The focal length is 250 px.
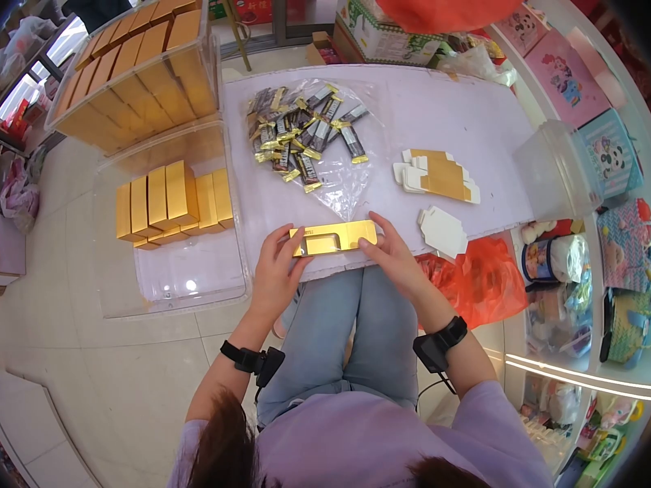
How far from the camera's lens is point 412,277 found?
352mm

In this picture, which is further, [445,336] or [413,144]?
[413,144]

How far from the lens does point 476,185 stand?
0.480 metres

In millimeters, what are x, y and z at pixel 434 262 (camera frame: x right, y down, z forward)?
(392, 67, 840)

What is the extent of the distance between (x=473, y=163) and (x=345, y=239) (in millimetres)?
394

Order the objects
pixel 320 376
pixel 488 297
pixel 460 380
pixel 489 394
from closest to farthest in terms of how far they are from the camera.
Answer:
1. pixel 489 394
2. pixel 460 380
3. pixel 320 376
4. pixel 488 297

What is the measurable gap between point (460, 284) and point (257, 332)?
2.933ft

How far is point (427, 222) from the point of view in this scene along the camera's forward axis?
46.3 centimetres

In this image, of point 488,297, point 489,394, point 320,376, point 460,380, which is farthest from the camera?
point 488,297

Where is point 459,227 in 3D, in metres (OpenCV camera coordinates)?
(0.281, -0.034, 0.468)

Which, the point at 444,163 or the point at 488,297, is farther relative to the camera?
the point at 488,297

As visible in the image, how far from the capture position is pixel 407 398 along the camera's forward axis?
1.519 ft

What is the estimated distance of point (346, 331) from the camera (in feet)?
1.619

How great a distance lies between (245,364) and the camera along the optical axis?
330 mm

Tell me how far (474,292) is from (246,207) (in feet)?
3.069

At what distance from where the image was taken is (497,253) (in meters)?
0.890

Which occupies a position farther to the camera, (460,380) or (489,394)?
(460,380)

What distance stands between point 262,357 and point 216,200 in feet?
0.884

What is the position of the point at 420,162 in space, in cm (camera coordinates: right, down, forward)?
(19.6, -16.5, 46.6)

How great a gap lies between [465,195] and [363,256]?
27.0 cm

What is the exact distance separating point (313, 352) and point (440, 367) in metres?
0.246

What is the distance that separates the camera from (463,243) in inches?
18.35

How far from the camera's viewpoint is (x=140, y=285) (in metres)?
0.388
